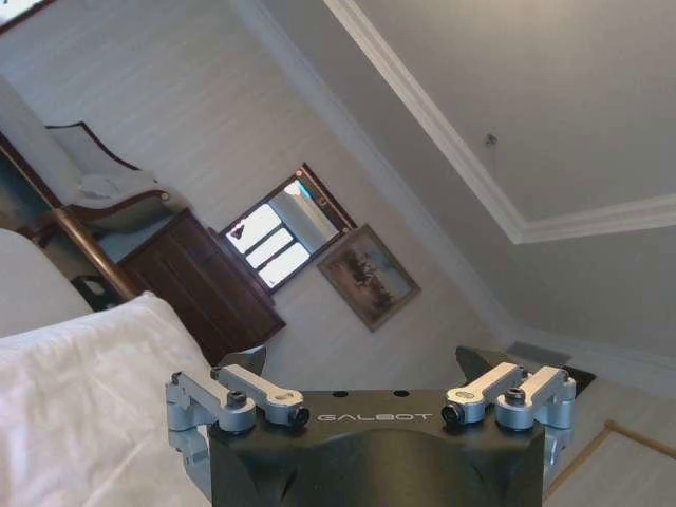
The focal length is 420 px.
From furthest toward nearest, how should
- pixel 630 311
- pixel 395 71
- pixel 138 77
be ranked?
pixel 138 77, pixel 395 71, pixel 630 311

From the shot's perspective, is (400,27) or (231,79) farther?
(231,79)

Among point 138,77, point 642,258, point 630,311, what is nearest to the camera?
point 642,258

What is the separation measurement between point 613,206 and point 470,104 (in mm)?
987

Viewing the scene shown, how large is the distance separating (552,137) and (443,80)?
770 millimetres

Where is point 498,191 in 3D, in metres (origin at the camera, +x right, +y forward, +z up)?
(1.101, 2.902, 0.473)

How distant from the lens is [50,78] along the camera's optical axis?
3381mm

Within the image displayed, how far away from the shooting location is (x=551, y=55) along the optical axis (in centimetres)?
184.8

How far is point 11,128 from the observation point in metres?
2.655

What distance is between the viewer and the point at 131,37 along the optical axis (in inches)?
137.82

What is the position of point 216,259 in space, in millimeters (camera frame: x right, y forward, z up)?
(-932, 3120, 1)

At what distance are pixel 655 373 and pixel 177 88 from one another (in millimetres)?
4101

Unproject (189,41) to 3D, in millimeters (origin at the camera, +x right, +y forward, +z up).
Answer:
(-1308, 3583, 1890)

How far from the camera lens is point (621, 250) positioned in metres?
2.188

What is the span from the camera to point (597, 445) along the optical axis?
2370 mm

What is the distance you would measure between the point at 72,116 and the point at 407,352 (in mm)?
3509

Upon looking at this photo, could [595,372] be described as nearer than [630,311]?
No

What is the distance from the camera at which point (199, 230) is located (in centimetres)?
310.5

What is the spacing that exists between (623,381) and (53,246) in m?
3.943

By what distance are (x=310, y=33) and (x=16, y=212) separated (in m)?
2.417

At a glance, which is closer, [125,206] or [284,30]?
[125,206]

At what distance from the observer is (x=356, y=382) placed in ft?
12.197

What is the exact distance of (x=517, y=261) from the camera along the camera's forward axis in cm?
315.1
